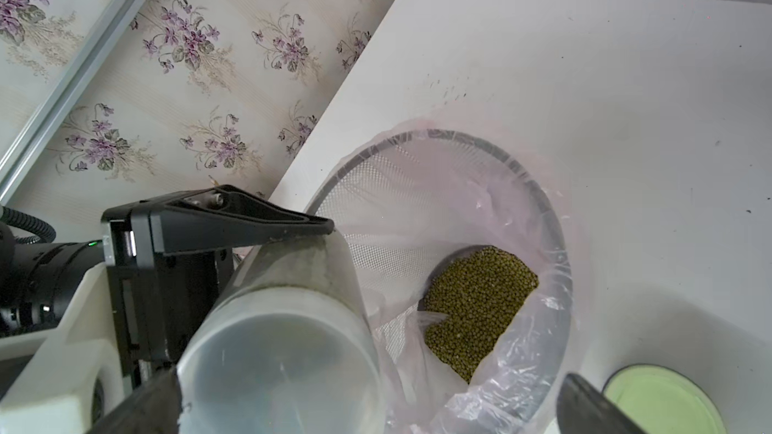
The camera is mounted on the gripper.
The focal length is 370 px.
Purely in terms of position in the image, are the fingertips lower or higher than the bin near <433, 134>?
lower
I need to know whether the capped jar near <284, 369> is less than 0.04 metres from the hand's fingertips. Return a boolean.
true
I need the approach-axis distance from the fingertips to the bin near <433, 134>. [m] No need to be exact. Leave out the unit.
0.22
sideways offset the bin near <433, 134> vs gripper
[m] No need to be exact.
right 0.05
